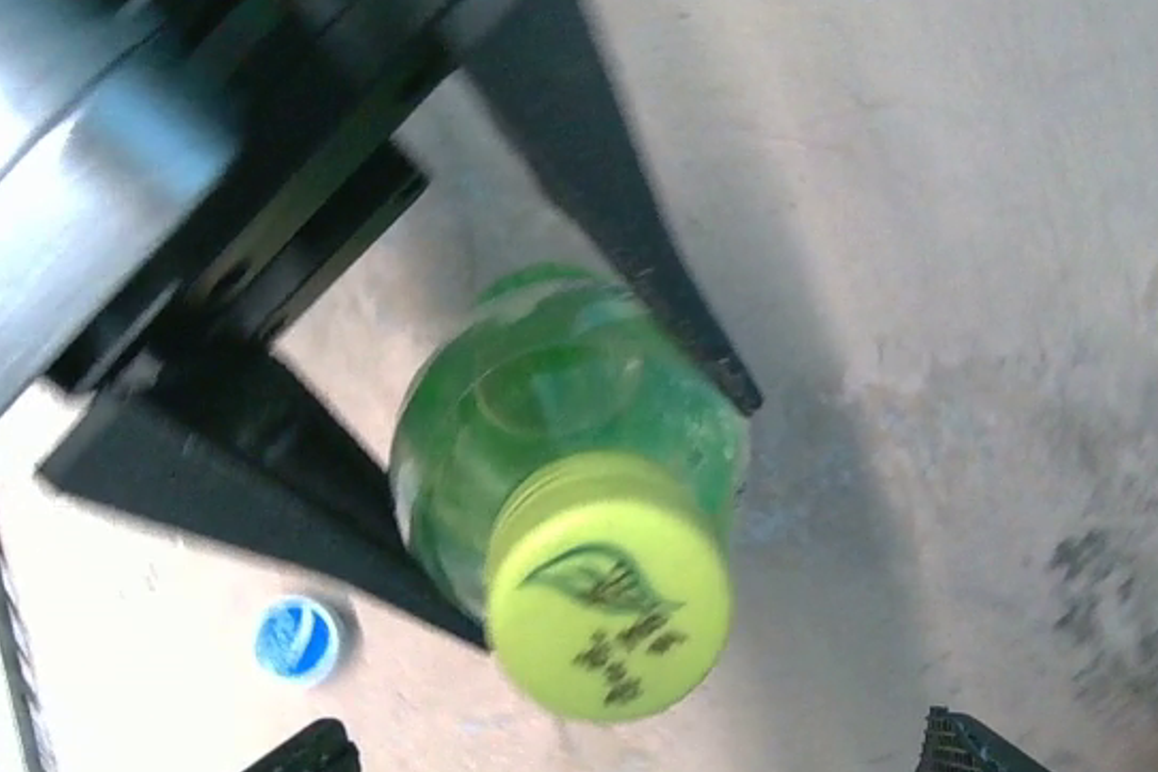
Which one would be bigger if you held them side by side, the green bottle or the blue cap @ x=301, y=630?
green bottle

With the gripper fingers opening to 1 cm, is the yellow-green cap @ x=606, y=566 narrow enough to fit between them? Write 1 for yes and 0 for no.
0

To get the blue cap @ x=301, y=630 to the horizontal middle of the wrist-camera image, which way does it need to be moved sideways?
right

